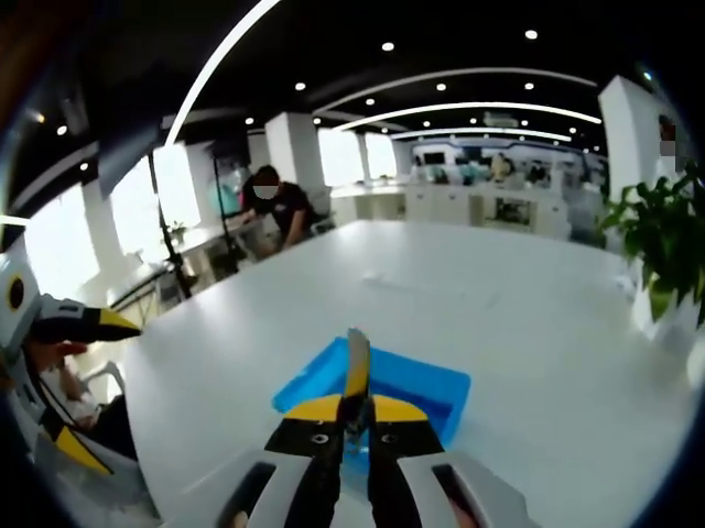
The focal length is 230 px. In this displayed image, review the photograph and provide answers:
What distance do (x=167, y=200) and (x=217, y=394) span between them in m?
3.669

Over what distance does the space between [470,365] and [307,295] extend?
37.1cm

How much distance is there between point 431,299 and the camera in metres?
0.437

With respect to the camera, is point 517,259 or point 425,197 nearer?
point 517,259

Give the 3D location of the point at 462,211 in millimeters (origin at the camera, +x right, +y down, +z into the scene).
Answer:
(1066, -707, 2109)

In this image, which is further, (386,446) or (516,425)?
(516,425)

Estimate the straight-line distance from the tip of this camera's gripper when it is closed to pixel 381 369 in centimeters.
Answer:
14.6

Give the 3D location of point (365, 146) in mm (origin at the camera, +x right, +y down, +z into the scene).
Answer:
(198, -2833, 4323)

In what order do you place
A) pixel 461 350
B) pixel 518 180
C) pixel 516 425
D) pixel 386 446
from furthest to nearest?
pixel 518 180, pixel 461 350, pixel 516 425, pixel 386 446

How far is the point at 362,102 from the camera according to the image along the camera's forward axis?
10.481ft

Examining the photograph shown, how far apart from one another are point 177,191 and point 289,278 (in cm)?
344.2

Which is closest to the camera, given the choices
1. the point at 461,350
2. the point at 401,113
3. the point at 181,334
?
the point at 461,350

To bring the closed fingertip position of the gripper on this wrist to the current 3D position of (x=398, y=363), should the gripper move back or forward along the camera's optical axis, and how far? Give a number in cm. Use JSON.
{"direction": "forward", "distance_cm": 12.2}

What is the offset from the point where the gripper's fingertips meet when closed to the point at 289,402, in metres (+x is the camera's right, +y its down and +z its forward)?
(-0.075, 0.067, 0.095)

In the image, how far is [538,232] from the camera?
69.24 inches

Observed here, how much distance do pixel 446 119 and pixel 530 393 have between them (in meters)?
5.236

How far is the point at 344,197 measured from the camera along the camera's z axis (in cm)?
286.2

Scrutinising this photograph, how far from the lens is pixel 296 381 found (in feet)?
0.774

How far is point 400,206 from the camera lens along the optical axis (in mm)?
2875

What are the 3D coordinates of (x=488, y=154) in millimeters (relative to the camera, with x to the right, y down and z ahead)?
(2549, -2454, 3489)

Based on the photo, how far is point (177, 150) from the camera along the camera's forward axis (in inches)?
93.78

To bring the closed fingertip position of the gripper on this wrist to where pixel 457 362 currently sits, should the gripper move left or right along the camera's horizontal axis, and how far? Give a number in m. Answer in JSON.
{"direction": "right", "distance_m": 0.135}

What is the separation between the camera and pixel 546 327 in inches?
11.70

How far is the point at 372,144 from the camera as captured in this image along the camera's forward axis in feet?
14.561

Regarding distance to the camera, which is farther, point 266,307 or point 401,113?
point 401,113

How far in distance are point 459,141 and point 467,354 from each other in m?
5.181

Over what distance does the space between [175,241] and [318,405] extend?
10.102 feet
